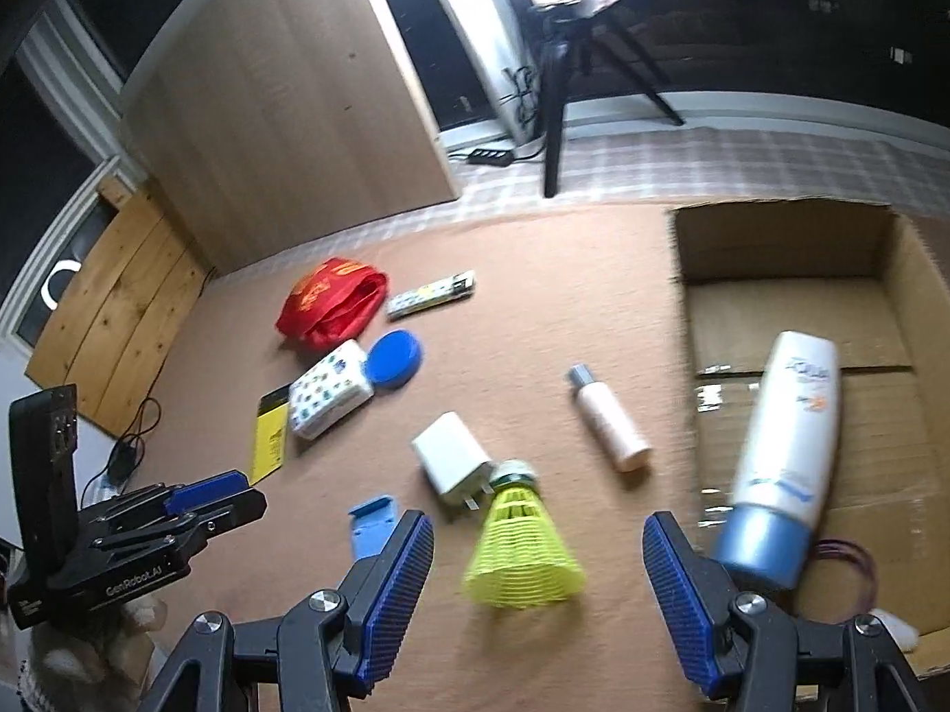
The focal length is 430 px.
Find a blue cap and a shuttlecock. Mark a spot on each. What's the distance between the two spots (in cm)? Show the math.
Blue cap: pixel (395, 360), depth: about 29.4 cm
Shuttlecock: pixel (524, 544), depth: about 17.1 cm
Gap in the image plane: about 13.4 cm
Depth gap = 29.4 - 17.1 = 12.3 cm
Straight-line distance = sqrt(gap in the image plane^2 + depth gap^2) = sqrt(13.4^2 + 12.3^2) = 18.2 cm
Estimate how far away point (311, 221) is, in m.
0.452
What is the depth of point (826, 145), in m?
0.288
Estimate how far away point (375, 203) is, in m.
0.414
